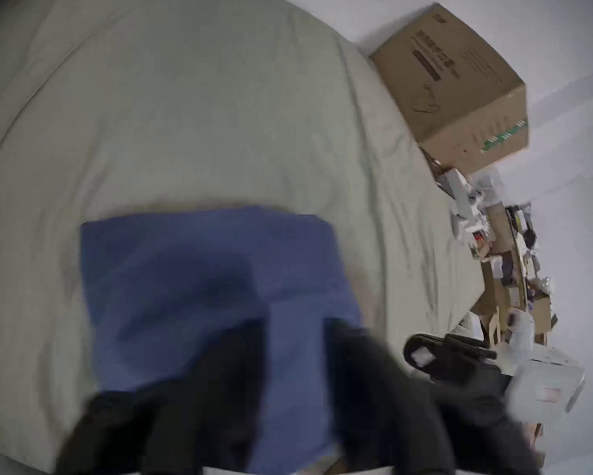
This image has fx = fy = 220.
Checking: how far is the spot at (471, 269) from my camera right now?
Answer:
approx. 68.3 cm
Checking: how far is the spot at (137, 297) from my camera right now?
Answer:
approx. 12.3 cm
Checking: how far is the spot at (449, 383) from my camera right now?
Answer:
approx. 15.9 cm
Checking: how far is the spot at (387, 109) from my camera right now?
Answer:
approx. 59.0 cm
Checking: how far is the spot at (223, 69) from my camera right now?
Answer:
approx. 23.4 cm
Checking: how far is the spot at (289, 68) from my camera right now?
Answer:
approx. 33.0 cm
